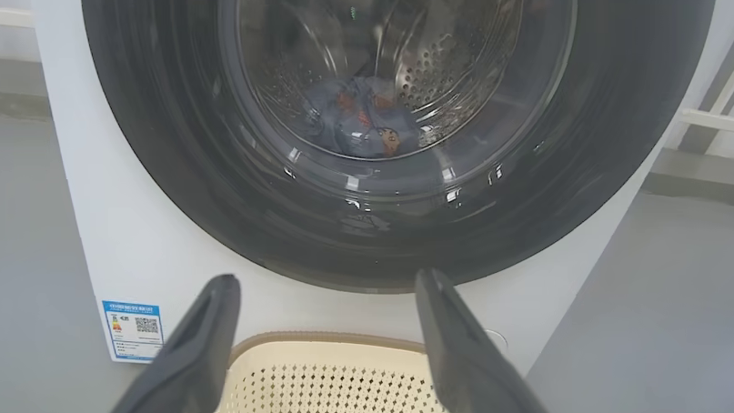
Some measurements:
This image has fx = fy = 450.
The camera is separated from the perforated steel drum at <441, 60> by 454 mm.
In terms of distance to the camera, between the surface at <48, 210> and the surface at <151, 43> the larger belongs to the surface at <48, 210>.
The surface at <614, 272> has a depth from the camera of 978 mm.
Measured from the camera, the surface at <312, 216> is 424 mm away.
